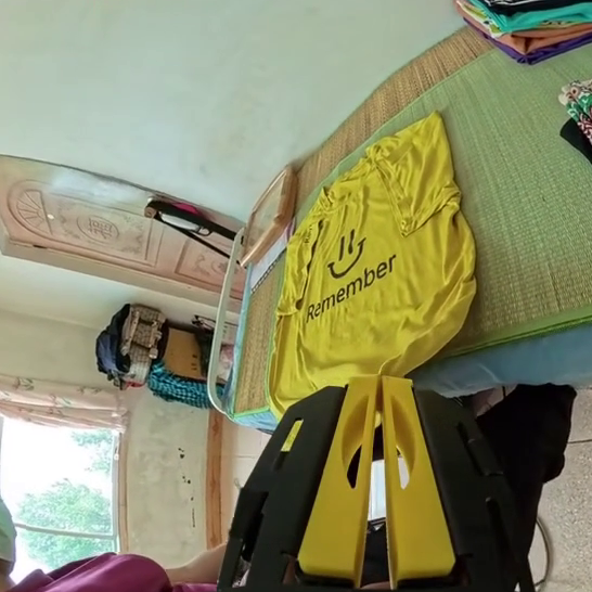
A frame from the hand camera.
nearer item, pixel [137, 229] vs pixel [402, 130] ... pixel [402, 130]
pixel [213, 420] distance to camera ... 3.58 meters
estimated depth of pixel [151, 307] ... 2.85 meters
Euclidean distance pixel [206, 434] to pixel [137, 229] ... 2.62 meters
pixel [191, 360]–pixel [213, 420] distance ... 1.02 meters
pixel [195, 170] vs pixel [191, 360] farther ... pixel [191, 360]
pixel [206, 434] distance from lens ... 3.52 meters
